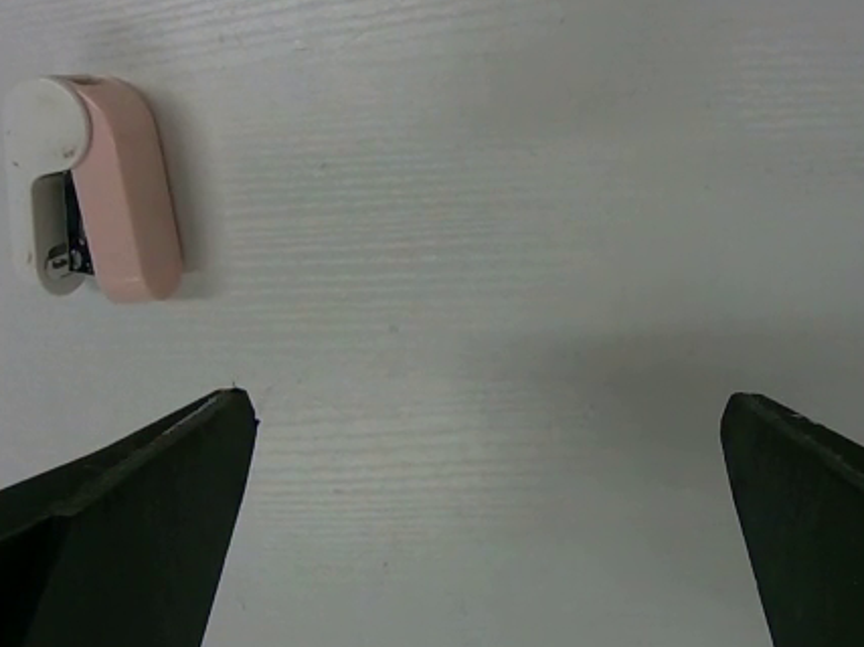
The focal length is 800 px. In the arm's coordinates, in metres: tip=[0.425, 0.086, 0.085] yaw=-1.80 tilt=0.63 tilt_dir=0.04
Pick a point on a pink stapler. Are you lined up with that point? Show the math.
Pink stapler: at (92, 215)
Spot straight below the gripper: (540, 301)
Error right in the image ~ -0.122 m
Error up in the image ~ 0.025 m
Image right, in the arm's axes = (cos(yaw), sin(yaw)) = (cos(-1.80), sin(-1.80)) = (-0.227, -0.974)
Image up, in the arm's axes = (-sin(yaw), cos(yaw)) = (0.974, -0.227)
Move = error right * image right + error up * image up = -0.122 * (-0.227, -0.974) + 0.025 * (0.974, -0.227) = (0.052, 0.113) m
New position = tip + move = (0.425, 0.086) + (0.052, 0.113) = (0.477, 0.199) m
Length of the move = sqrt(0.052**2 + 0.113**2) = 0.124 m
Lined up (within 0.02 m)? 0.124 >= 0.02, so no
